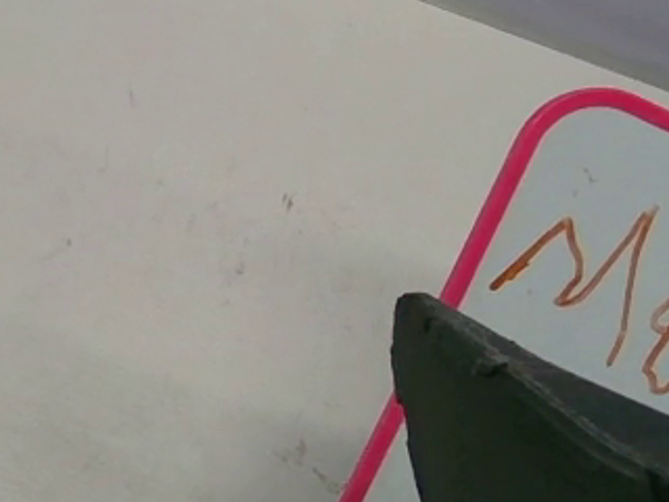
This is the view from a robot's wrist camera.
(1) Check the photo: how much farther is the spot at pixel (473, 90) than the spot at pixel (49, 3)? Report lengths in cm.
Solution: ~8.7 cm
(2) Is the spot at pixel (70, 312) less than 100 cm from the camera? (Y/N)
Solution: Y
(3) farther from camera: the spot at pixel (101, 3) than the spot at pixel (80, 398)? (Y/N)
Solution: Y
